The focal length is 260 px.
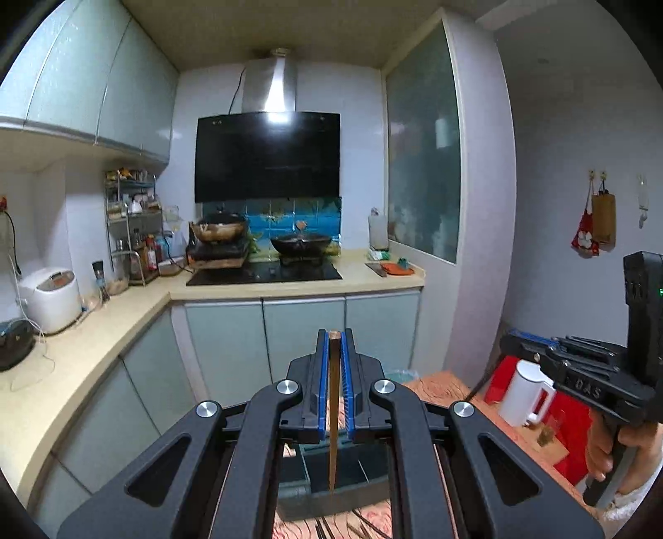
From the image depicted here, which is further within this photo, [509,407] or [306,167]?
[306,167]

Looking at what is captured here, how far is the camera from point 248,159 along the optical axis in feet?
4.16

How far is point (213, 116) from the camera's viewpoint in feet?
3.77

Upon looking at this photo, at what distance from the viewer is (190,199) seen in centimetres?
136.4

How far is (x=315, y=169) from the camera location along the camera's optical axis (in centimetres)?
136.1

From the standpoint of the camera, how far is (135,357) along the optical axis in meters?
0.64

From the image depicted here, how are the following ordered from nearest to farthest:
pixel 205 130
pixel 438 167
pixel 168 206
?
pixel 438 167 → pixel 205 130 → pixel 168 206

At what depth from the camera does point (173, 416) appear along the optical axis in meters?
0.82

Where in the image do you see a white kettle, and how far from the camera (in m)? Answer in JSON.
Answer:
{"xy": [526, 392], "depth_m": 0.583}

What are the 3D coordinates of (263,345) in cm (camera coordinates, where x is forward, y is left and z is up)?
(111.5, 30.9, -32.6)

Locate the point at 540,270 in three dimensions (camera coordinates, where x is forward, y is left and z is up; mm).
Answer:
(1626, -1774, 41)

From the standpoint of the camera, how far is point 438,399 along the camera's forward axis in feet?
1.78

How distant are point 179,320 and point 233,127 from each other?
106.1 cm

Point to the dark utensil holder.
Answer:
(349, 498)

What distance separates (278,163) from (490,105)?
44.08 inches

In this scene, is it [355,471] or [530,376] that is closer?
[355,471]

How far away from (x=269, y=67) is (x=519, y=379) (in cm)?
195.9

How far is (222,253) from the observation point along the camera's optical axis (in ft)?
3.64

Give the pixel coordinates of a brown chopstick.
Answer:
[332, 414]

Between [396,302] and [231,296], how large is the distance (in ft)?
2.46
